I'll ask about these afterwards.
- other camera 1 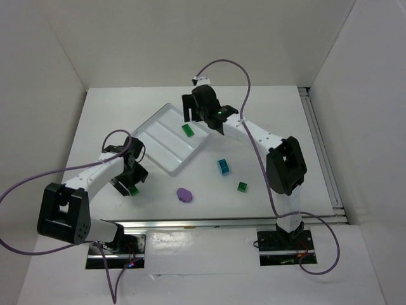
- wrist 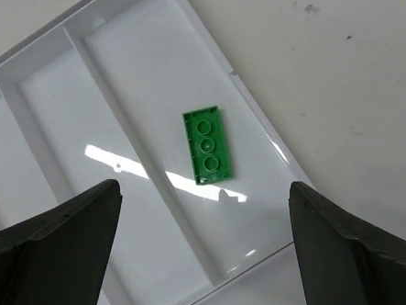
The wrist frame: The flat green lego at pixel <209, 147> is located 6.5 inches from the end effector's fingertips.
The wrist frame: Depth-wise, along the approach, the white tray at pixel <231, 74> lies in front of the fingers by 5.9 inches.
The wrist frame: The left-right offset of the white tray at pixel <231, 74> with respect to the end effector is 0.7 inches to the right.
